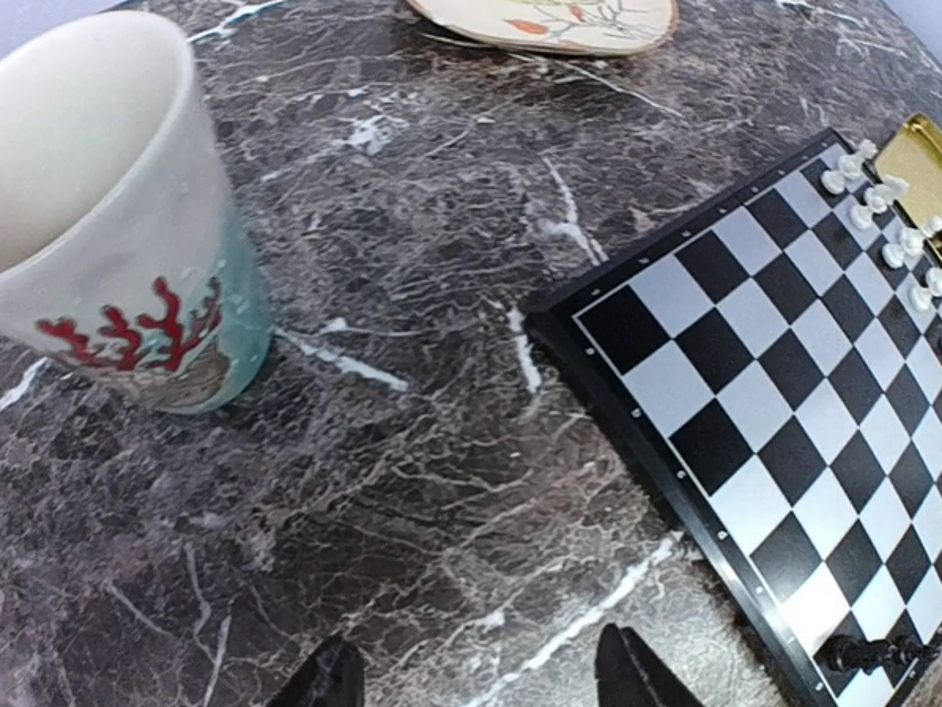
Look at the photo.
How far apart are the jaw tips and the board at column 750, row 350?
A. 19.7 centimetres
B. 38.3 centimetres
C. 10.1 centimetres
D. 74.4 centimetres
A. 19.7 centimetres

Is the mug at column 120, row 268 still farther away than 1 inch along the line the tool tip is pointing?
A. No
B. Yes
B. Yes

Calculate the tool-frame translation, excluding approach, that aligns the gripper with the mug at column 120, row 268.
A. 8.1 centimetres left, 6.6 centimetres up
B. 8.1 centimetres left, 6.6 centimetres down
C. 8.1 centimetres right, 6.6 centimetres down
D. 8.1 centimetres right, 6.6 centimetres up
A. 8.1 centimetres left, 6.6 centimetres up

